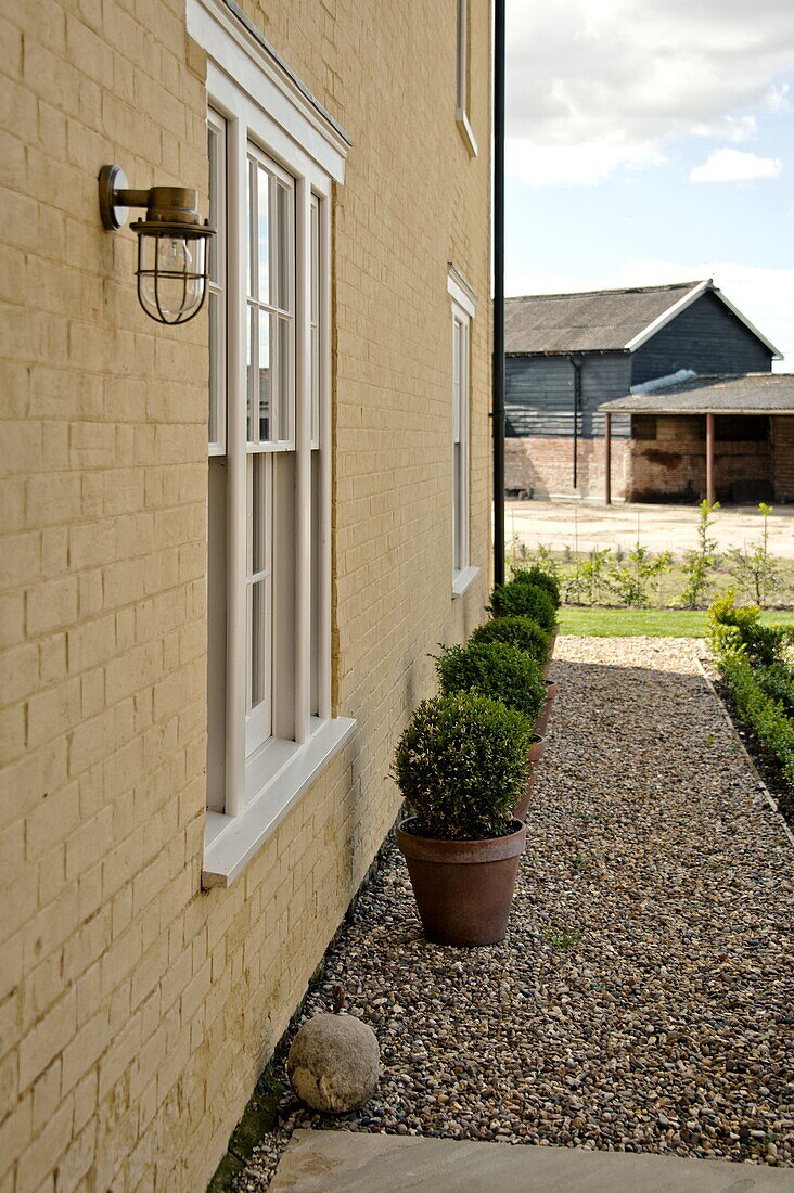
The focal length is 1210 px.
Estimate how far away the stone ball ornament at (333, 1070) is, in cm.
358.8
